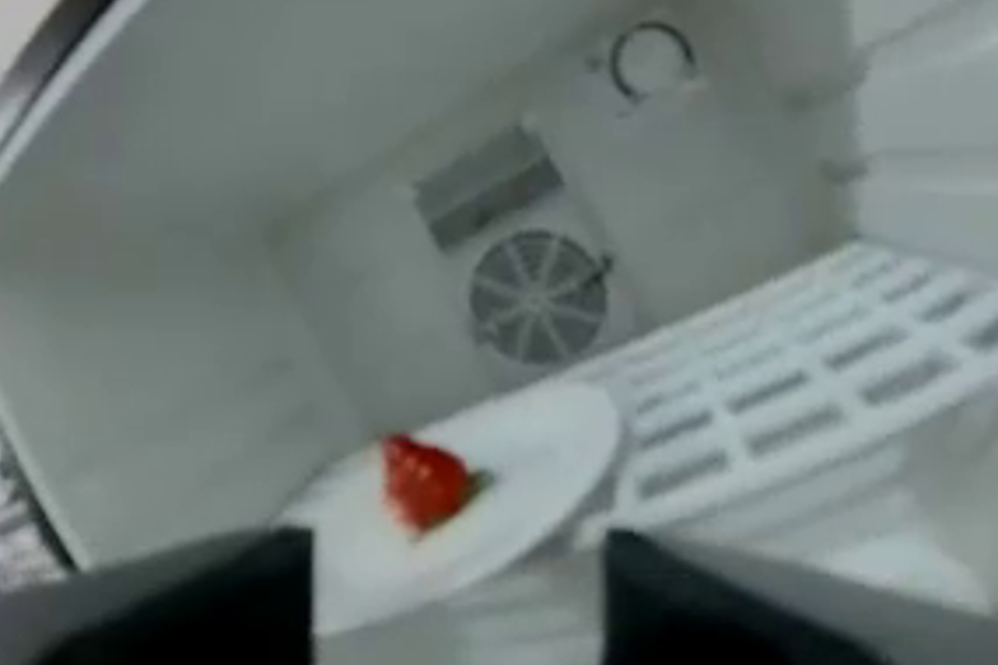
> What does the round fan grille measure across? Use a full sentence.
The real width of the round fan grille is roughly 82 mm.
